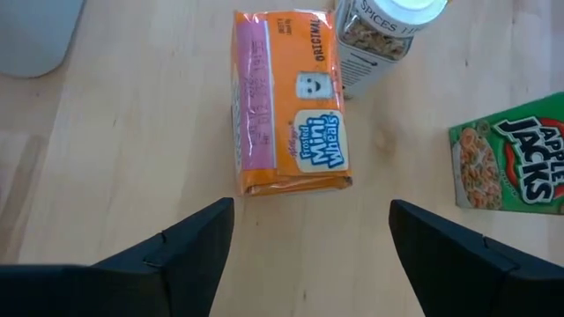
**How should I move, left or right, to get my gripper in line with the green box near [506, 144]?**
right

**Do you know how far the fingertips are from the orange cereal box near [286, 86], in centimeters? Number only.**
4.7

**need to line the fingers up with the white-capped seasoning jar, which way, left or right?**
right

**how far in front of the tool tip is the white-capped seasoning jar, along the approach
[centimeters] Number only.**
5.8

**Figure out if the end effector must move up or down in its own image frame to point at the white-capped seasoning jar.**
up

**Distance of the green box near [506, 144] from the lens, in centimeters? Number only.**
20.2

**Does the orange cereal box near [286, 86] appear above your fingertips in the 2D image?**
yes

